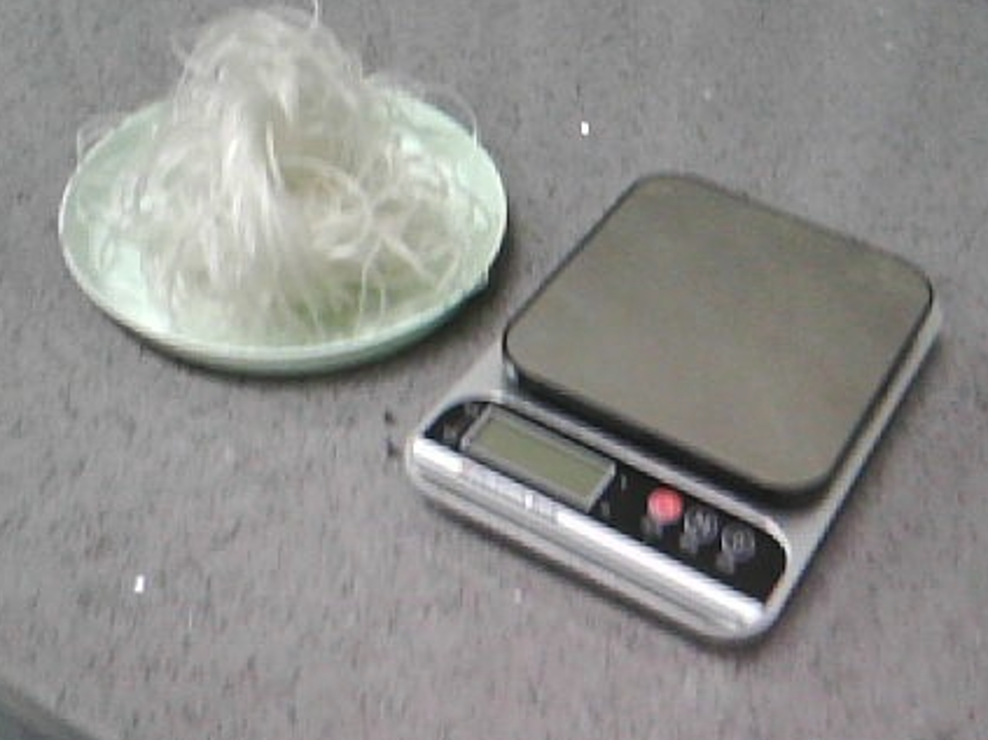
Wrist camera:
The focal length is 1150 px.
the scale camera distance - 16.3 in
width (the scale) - 5.5 in
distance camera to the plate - 18.4 in
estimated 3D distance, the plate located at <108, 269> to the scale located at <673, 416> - 9.4 in
